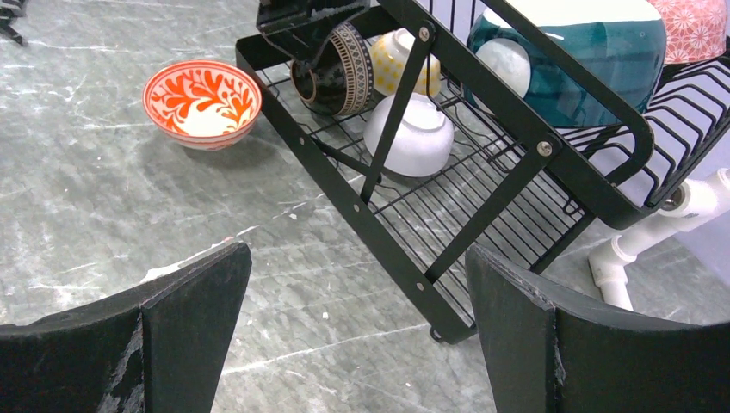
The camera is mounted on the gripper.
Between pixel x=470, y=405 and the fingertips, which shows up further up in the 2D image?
the fingertips
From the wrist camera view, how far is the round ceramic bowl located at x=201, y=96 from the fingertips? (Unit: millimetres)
370
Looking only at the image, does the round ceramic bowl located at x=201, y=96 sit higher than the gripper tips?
yes
